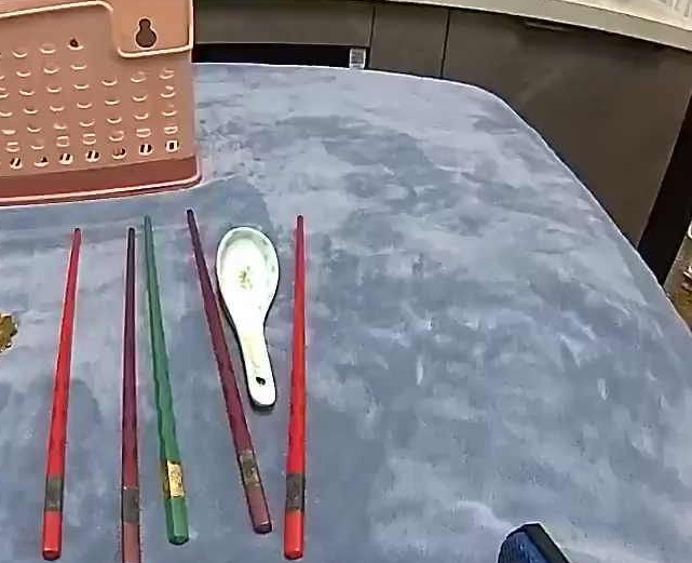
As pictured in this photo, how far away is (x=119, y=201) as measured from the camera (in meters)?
0.454

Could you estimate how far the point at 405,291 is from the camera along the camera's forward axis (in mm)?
397

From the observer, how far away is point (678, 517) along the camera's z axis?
287 millimetres

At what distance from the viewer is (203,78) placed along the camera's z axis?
0.661 meters

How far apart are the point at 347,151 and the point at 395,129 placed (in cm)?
6.9

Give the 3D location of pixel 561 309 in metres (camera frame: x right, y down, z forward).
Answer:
(0.133, 0.015, 0.397)

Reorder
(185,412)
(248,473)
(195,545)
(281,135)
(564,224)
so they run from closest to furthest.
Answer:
(195,545), (248,473), (185,412), (564,224), (281,135)

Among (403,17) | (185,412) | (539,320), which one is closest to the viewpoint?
(185,412)

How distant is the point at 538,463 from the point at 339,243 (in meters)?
0.188

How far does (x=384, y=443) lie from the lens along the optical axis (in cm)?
30.8

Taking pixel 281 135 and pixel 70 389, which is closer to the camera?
pixel 70 389

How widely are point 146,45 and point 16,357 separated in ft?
0.833

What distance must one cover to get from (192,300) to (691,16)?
117.3 cm

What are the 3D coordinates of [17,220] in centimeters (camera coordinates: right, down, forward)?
(-22.6, -4.6, 42.7)

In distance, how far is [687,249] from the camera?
1.460 m

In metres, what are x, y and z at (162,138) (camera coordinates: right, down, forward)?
(-0.126, -0.102, 0.451)

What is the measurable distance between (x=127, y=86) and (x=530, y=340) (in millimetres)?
301

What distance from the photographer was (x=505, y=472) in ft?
0.985

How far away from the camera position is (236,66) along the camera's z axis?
69.5 cm

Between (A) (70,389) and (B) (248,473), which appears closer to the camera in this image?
(B) (248,473)

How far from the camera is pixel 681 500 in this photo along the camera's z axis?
0.295m

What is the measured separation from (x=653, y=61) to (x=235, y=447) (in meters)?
1.097
